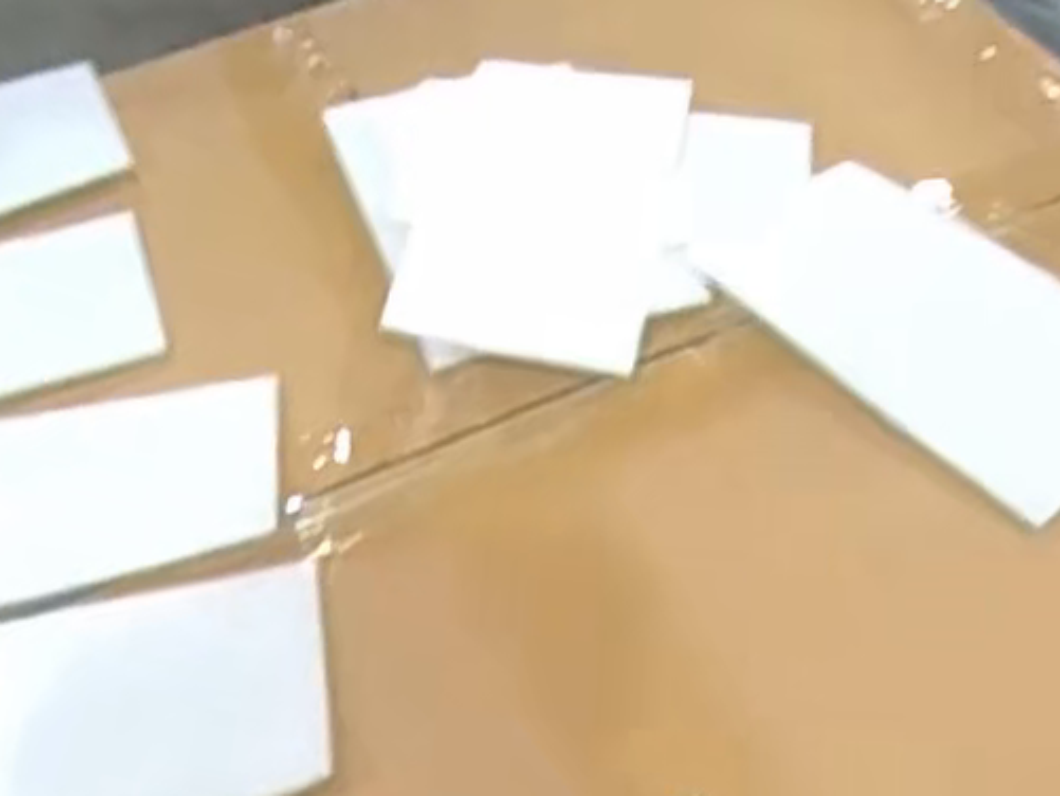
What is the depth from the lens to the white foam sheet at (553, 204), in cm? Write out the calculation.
Edge pixels: (574, 68), (520, 360)
True span across the line of sight ≈ 10.1 cm
Apparent span = √((574 − 520)² + (360 − 68)²) = 297 px
Focal length ≈ 1510 px
Distance from the camera = focal length × true span / apparent span = 1510 × 10.1 / 297 = 51.4 cm
